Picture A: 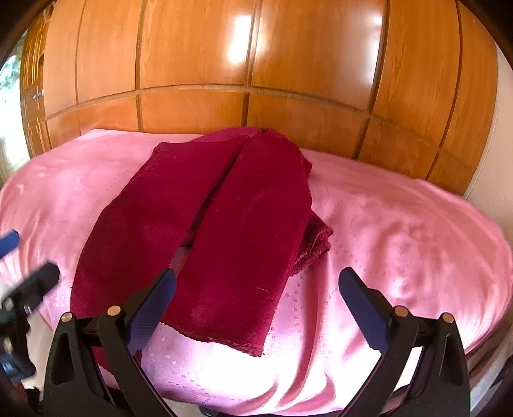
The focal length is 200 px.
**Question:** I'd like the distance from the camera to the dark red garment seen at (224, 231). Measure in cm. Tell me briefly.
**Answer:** Looks like 24.1 cm.

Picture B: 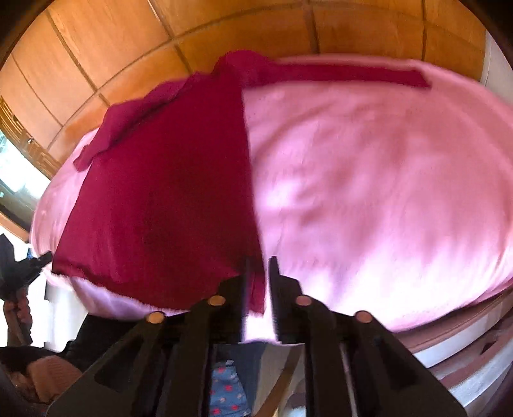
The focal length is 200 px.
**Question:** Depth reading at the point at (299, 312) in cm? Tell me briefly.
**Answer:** Roughly 7.2 cm from the viewpoint.

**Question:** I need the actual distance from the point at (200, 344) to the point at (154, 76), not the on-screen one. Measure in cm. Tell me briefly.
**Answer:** About 78.6 cm apart.

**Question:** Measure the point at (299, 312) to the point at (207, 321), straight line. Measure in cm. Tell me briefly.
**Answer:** Roughly 3.6 cm in a straight line.

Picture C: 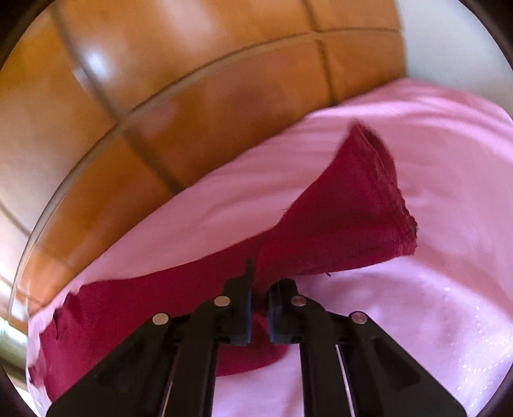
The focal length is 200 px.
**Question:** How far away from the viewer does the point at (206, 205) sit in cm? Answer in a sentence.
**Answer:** I'd estimate 28.7 cm.

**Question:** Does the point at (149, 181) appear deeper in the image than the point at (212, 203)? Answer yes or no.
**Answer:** yes

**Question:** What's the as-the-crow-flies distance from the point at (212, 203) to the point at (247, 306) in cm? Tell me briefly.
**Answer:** Best guess: 22.4 cm.

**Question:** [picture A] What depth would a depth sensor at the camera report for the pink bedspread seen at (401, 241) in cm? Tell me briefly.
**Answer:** Estimated at 28.6 cm.

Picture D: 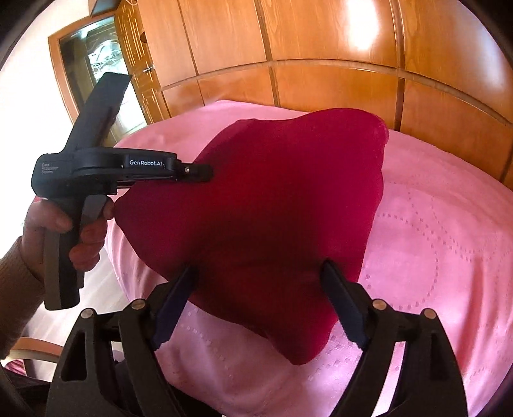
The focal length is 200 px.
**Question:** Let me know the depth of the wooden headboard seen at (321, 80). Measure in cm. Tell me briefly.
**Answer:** About 46.7 cm from the camera.

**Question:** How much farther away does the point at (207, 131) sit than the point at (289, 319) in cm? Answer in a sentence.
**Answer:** The point at (207, 131) sits 38.4 cm further back.

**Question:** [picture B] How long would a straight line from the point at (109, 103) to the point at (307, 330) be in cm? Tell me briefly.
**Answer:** roughly 97.8 cm

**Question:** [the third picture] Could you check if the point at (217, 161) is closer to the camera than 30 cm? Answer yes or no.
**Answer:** no

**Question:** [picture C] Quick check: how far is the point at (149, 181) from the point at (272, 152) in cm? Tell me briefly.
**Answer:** Roughly 22.7 cm.

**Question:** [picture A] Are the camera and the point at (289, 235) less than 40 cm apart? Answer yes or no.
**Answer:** yes

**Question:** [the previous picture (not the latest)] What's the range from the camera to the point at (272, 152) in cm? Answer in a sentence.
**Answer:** That's 32.0 cm.

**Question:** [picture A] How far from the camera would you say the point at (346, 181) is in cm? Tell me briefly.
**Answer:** 43.5 cm, roughly.

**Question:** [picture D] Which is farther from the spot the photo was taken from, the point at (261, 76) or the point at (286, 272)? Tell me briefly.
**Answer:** Probably the point at (261, 76).

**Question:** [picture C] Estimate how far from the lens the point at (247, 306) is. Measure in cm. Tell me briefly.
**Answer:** Approximately 7.3 cm.

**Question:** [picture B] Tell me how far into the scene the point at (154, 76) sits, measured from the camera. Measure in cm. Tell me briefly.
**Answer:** About 52.0 cm.

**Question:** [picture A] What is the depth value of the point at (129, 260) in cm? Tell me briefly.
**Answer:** About 19.1 cm from the camera.

